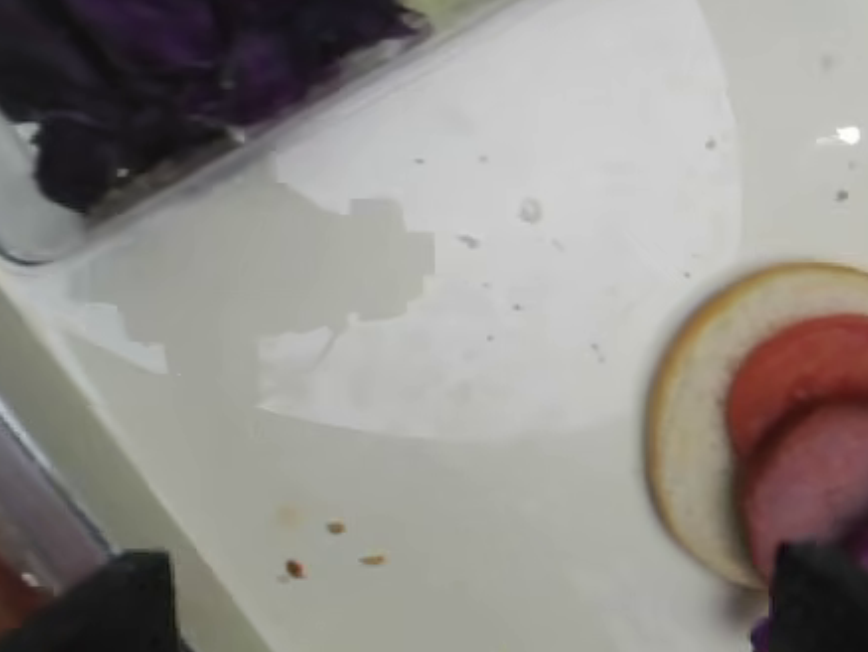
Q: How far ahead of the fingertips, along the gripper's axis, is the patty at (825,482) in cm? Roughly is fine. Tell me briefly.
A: Approx. 12 cm.
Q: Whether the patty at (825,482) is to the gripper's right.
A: yes
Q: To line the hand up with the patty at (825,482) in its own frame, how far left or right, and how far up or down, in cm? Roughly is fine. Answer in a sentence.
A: Go 9 cm to the right and 4 cm down.
